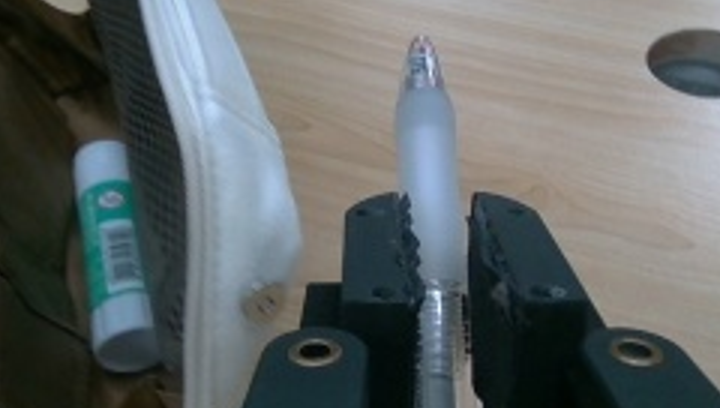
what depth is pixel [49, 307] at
20.5 cm
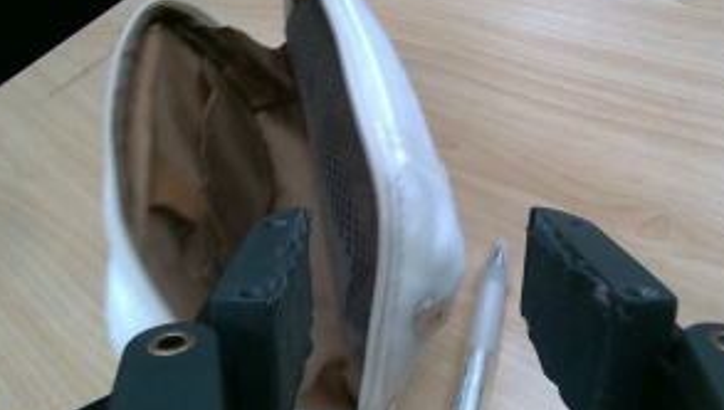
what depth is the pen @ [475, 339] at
21.2 cm
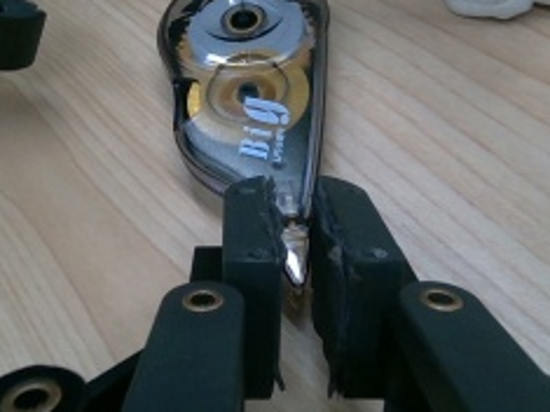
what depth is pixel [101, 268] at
12.4 cm
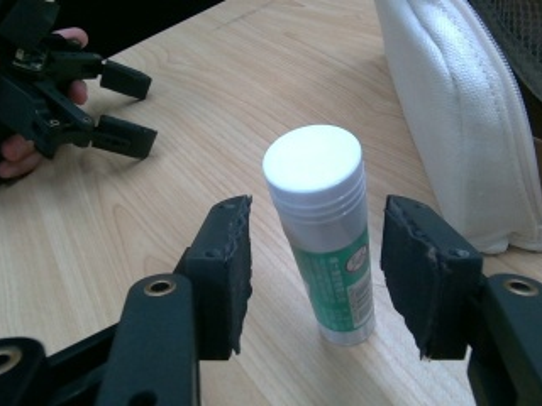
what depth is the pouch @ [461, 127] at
11.5 cm
